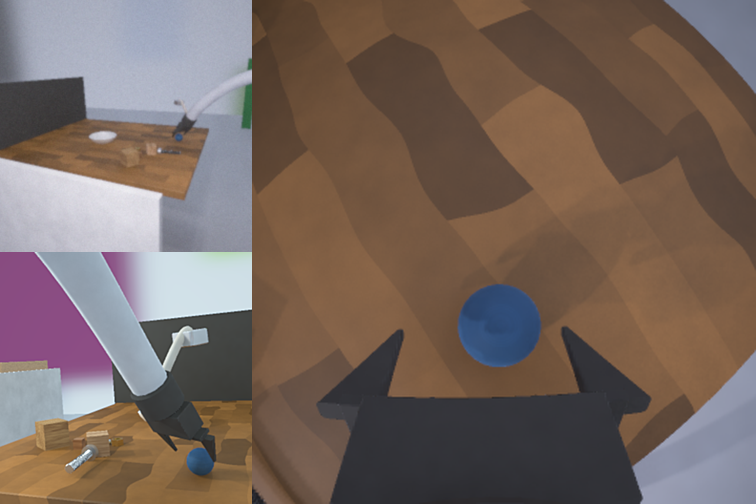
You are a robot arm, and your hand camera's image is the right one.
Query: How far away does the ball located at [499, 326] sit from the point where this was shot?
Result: ~155 millimeters
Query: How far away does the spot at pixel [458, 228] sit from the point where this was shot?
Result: ~208 millimeters
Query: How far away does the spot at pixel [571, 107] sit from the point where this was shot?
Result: ~230 millimeters
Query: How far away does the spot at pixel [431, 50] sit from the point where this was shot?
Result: ~238 millimeters
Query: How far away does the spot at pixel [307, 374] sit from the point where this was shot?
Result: ~185 millimeters
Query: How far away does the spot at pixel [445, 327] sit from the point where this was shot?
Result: ~195 millimeters
